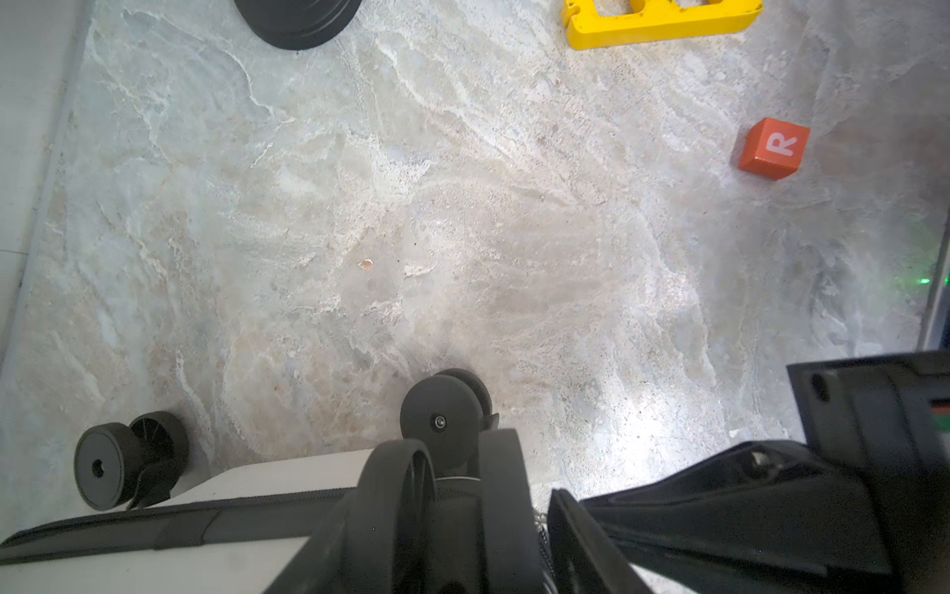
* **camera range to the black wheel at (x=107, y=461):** 24.3 cm
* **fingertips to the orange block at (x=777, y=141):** 30.2 cm
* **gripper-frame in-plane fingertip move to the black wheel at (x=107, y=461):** 26.2 cm left and 11.6 cm down
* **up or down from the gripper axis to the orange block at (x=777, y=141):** up
